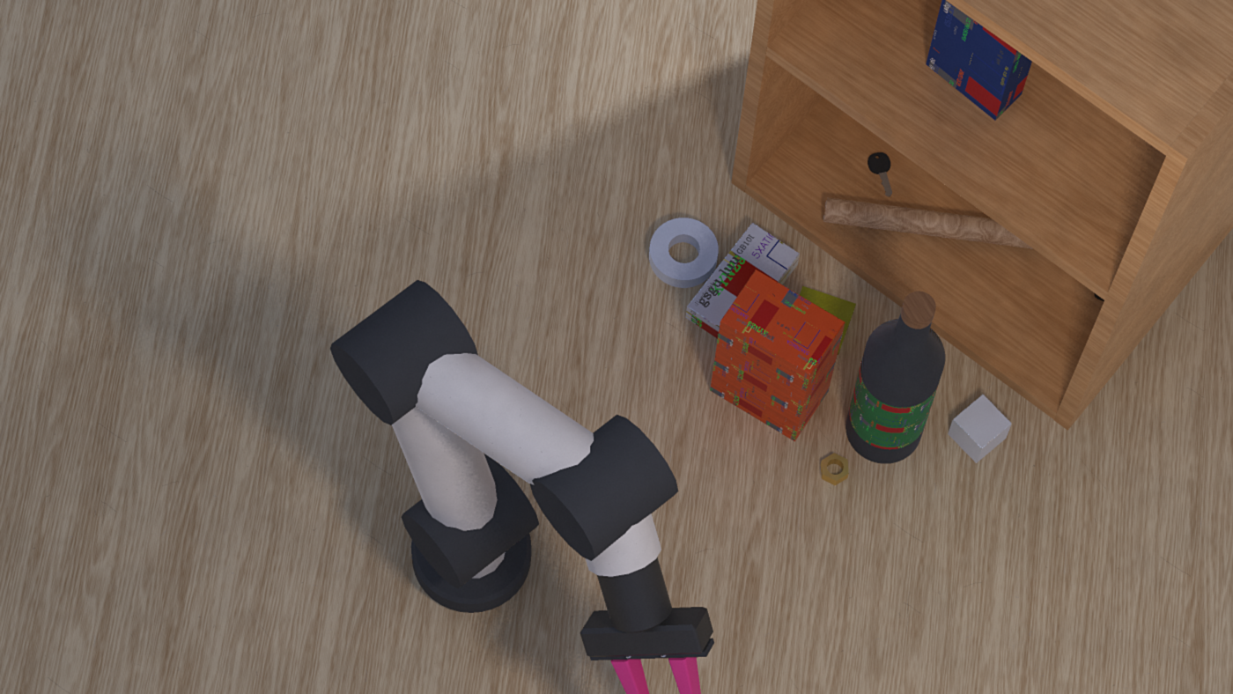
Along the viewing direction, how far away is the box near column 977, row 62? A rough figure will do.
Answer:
2.9 m
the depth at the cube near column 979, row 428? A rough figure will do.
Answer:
3.1 m
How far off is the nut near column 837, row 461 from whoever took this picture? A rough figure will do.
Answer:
3.1 m
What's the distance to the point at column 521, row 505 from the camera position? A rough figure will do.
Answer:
2.9 m
